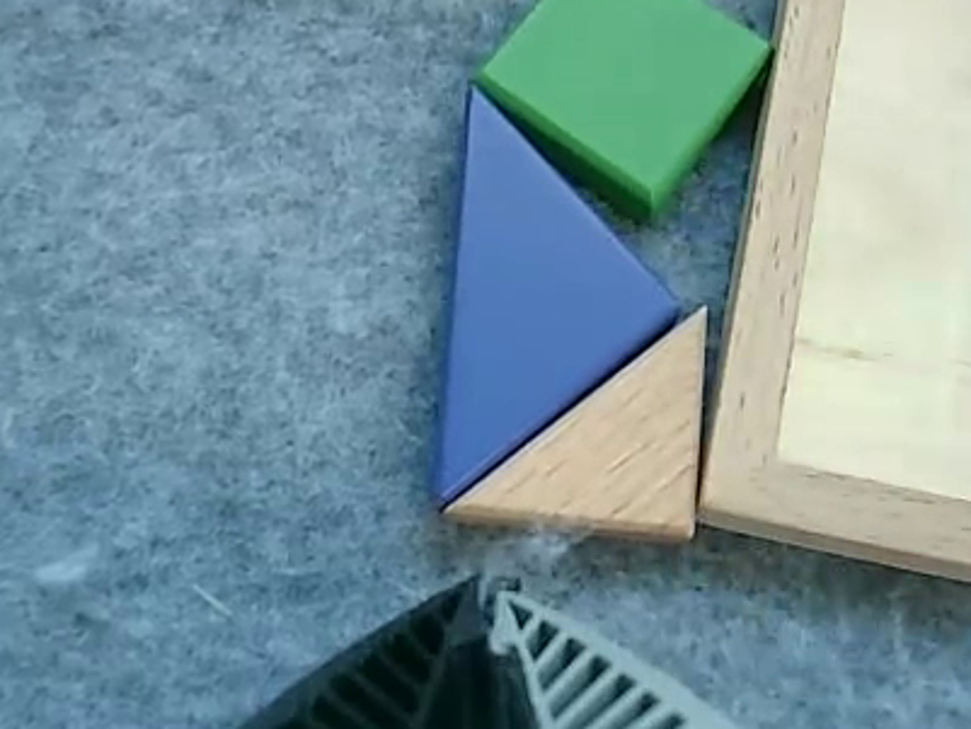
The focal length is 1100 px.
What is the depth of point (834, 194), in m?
0.165
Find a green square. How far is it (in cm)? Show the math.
Position in the image: (628, 69)
Edges: (534, 8), (711, 139)
Apparent span = sqrt((711 - 534)**2 + (139 - 8)**2) = 220 px
Actual span ~ 3.2 cm
Distance from the camera = focal length * actual span / apparent span = 1100 * 3.2 / 220 = 16.0 cm
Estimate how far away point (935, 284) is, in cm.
16.4
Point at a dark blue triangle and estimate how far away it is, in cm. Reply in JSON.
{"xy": [533, 306], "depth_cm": 15.2}
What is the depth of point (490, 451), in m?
0.145
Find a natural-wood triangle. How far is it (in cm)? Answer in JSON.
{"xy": [618, 463], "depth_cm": 14.6}
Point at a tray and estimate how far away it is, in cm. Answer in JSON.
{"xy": [756, 291], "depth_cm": 15.7}
